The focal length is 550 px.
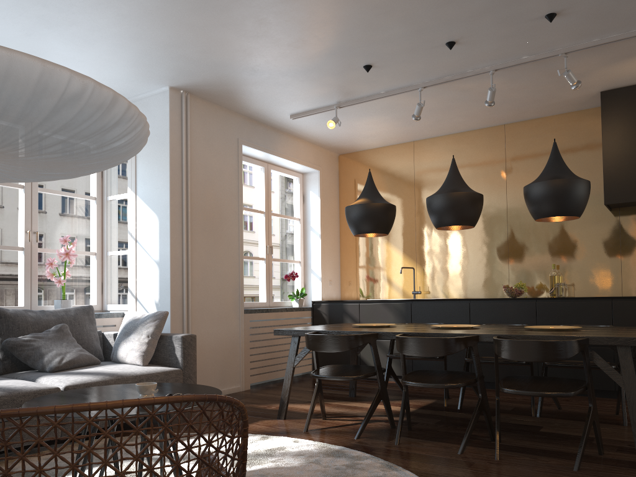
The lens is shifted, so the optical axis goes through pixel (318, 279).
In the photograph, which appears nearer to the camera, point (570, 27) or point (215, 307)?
point (570, 27)

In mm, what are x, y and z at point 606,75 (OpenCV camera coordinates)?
(2479, -1756, 4720)

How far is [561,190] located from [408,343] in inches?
54.1

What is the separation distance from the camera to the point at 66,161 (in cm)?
215

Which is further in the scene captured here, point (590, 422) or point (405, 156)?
point (405, 156)

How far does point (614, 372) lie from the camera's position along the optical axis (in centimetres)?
299

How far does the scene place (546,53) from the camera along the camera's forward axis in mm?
4254

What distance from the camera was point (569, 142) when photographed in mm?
5646

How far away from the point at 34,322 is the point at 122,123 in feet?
8.50

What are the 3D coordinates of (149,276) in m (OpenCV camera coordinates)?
(-1.50, -0.03, 4.91)

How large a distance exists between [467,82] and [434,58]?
2.13 ft

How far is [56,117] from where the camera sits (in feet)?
5.97

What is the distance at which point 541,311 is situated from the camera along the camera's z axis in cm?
510

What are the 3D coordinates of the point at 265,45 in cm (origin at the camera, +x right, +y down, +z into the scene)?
(-39, -174, 407)

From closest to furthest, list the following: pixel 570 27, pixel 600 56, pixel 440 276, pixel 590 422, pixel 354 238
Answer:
pixel 590 422 → pixel 570 27 → pixel 600 56 → pixel 440 276 → pixel 354 238

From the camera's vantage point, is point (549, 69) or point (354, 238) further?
point (354, 238)

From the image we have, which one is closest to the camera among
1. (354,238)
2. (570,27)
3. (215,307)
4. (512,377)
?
(512,377)

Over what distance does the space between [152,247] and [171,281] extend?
1.28 ft

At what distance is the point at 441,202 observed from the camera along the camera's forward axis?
3.89 meters

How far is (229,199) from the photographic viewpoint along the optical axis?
542cm

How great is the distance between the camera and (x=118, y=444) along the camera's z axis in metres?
1.04

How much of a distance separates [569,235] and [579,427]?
250cm

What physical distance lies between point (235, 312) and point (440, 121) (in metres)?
2.97
